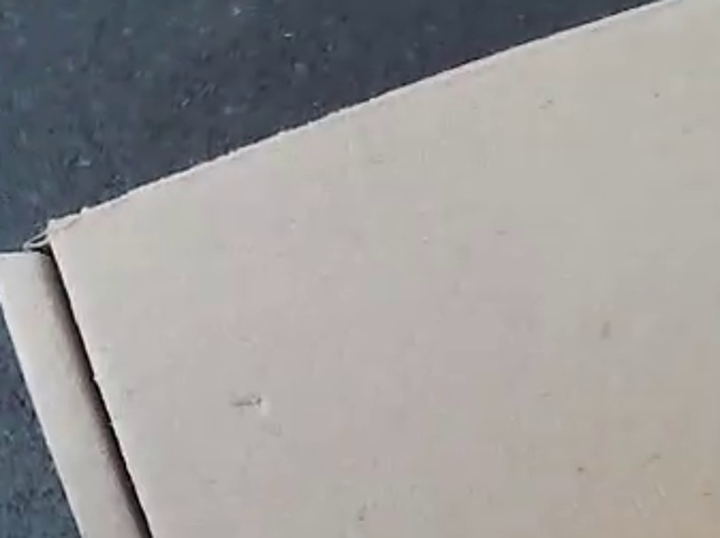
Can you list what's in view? I can see a piece of tan cardboard with a folded edge or flap at the left, lying over a dark speckled surface.
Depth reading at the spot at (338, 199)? The depth is 121 millimetres.
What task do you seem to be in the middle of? Possibly handling or inspecting a box
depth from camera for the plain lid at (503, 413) It's 116 millimetres away.
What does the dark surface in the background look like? Dark grey with pale specks
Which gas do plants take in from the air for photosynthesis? Carbon dioxide
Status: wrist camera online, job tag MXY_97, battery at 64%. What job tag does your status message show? The job tag is MXY_97.
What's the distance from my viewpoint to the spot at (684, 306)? About 118 millimetres.
